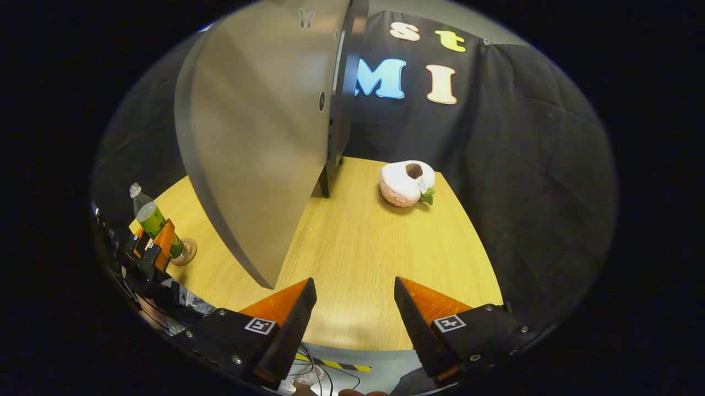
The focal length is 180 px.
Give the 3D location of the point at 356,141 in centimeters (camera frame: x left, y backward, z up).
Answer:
(-1.3, -83.1, 34.8)

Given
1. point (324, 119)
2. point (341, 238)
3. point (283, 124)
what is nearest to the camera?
point (283, 124)

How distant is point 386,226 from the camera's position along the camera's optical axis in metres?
0.416

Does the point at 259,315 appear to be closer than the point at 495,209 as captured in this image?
Yes

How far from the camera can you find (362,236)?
386 mm

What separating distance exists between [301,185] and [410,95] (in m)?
0.806

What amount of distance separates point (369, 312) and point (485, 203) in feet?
2.509

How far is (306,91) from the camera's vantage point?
18.1 cm

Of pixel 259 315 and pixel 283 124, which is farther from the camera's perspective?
pixel 283 124

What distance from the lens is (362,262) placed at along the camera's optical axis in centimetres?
32.9

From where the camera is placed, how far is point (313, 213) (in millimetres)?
435

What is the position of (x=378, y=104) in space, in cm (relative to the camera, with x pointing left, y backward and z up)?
(-12.0, -72.6, 54.3)

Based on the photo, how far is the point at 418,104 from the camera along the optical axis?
2.314 ft

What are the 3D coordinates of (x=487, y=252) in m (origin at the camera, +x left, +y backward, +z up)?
(-0.639, -0.624, -0.271)

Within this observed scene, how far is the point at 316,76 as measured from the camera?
194 mm

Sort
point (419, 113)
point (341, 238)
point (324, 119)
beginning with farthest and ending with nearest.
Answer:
1. point (419, 113)
2. point (341, 238)
3. point (324, 119)

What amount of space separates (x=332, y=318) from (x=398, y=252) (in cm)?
20.6

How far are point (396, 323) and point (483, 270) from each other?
257mm

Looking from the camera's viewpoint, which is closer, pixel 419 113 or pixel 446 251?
pixel 446 251

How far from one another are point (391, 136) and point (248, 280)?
865 mm

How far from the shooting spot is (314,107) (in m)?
0.230

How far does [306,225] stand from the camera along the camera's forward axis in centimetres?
39.9

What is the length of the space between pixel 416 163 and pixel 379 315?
0.431 metres
